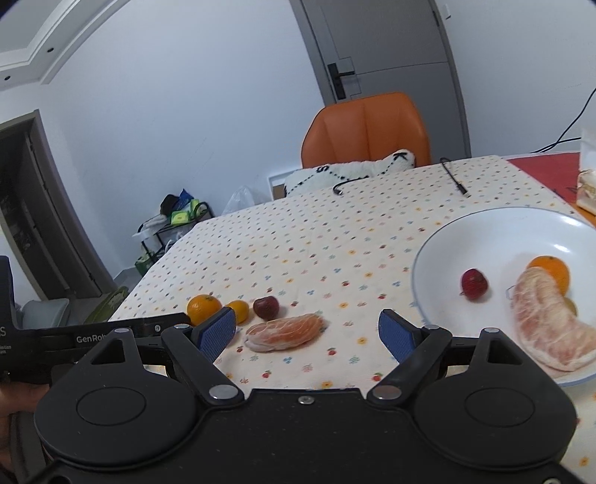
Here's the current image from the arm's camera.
distance from camera to pixel (477, 264) ... 22.4 cm.
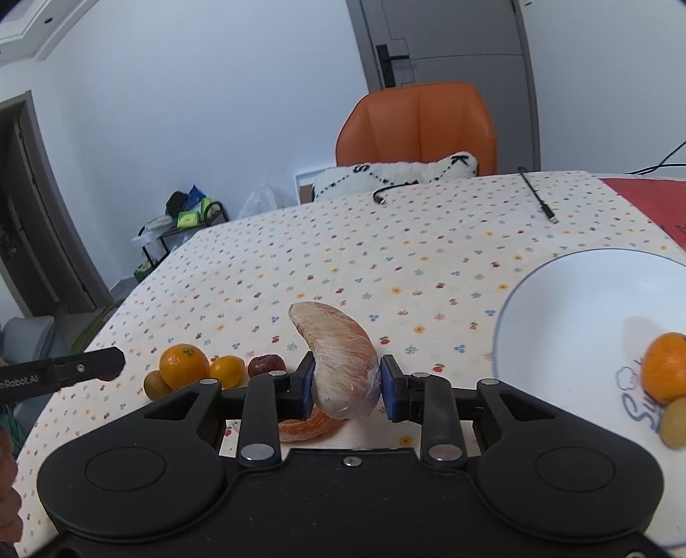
distance from camera to pixel (259, 183) ... 173.2 cm.
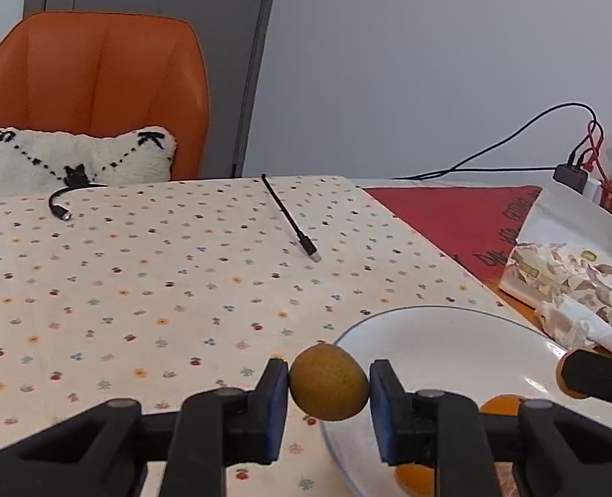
distance from camera to pixel (594, 101) ... 76.1 cm.
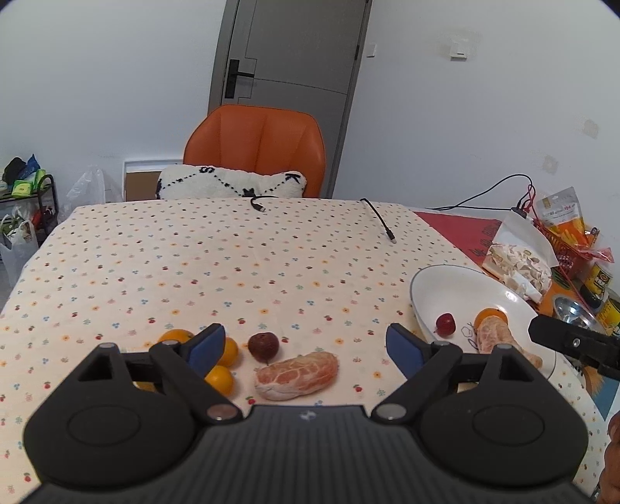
distance from camera to pixel (205, 107) ... 138.7 cm.
